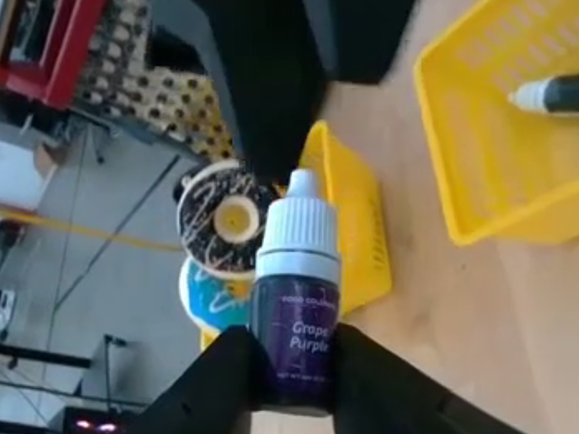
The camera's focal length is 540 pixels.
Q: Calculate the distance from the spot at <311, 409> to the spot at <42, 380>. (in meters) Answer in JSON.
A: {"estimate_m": 3.671}
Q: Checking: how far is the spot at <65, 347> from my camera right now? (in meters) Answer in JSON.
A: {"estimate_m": 4.116}
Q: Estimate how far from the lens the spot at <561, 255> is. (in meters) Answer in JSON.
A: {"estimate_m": 0.251}
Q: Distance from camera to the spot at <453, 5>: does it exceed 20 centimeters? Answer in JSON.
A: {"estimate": true}
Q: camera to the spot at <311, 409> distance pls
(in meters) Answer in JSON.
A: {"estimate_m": 0.092}
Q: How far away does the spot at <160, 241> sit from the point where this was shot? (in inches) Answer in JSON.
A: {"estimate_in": 122.0}
